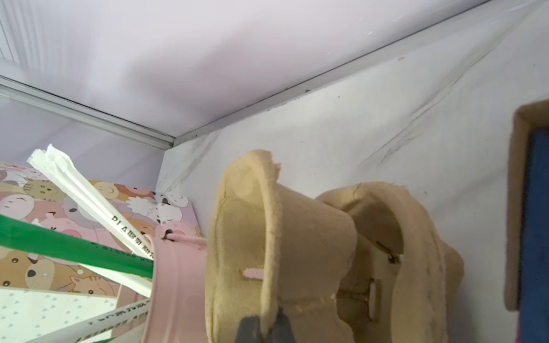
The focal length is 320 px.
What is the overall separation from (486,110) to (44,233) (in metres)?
0.23

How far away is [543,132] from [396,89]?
11.7 cm

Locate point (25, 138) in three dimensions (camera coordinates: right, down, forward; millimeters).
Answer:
(-498, -63, 608)

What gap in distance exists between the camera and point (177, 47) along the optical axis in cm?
34.2

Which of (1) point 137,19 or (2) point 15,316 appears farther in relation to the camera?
(1) point 137,19

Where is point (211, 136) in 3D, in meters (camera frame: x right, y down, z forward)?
(-0.103, -0.054, 0.500)

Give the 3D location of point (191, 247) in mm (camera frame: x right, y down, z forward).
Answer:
(-63, 53, 239)

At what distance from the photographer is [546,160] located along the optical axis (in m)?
0.11

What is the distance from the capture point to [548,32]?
15.6cm

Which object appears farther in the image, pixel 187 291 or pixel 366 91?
pixel 366 91

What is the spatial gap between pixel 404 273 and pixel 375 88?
153mm

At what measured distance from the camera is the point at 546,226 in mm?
108

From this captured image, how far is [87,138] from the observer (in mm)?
674

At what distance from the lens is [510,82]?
164 mm

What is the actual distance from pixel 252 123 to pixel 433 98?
0.768 feet

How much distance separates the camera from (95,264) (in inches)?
6.58

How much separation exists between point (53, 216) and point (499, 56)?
0.38 m

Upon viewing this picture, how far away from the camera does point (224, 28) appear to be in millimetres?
290

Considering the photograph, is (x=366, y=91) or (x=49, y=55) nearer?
(x=366, y=91)

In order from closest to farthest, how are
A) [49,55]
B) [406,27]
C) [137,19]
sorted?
[406,27] < [137,19] < [49,55]

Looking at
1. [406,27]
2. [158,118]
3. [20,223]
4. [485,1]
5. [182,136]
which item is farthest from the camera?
[182,136]

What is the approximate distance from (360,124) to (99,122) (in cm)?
63.1

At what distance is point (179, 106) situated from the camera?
20.69 inches
